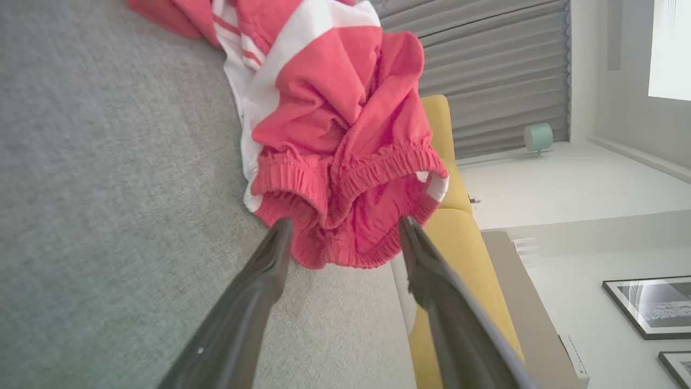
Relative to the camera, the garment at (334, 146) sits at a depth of 0.15 metres.
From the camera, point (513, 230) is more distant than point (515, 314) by 0.64 metres.
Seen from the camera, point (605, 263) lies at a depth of 1.68 metres.
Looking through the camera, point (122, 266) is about 0.10 metres away.
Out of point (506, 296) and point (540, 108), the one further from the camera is point (540, 108).
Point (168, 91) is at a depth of 0.12 metres.
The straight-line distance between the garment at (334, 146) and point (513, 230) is 2.13 metres.
